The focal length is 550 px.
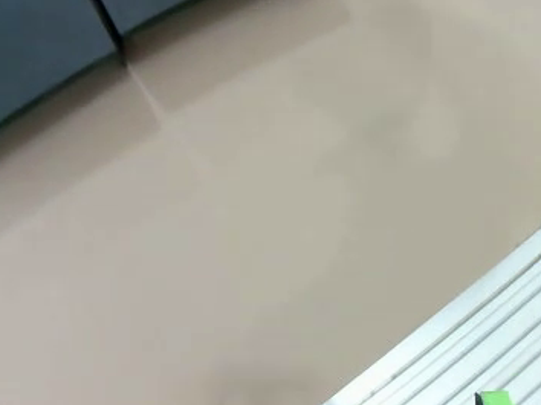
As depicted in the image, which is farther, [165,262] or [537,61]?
[537,61]

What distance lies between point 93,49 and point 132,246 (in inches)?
7.23

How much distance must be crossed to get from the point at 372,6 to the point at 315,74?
0.106m

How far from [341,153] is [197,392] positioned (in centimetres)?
25.4

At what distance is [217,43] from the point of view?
1.816 feet

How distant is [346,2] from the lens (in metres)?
0.567

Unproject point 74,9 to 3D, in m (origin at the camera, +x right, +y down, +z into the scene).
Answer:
(-0.185, -0.182, 0.480)

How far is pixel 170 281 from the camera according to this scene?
48.7 centimetres

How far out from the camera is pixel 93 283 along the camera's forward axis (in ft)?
1.599

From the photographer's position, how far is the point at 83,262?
493 mm

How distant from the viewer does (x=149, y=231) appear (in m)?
0.500

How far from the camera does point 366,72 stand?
54.2 centimetres

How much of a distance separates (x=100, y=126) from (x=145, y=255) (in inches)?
5.54

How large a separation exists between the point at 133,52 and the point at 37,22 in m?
0.111

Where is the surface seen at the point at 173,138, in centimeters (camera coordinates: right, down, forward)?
(-9.3, -6.2, 52.5)

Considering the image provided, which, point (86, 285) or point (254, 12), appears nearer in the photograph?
point (86, 285)

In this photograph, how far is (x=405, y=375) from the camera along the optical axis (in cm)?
59.3

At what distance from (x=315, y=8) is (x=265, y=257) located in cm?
27.0

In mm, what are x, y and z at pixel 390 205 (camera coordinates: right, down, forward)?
(110, 2, 504)

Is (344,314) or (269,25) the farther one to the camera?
(269,25)

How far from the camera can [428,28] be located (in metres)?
0.558
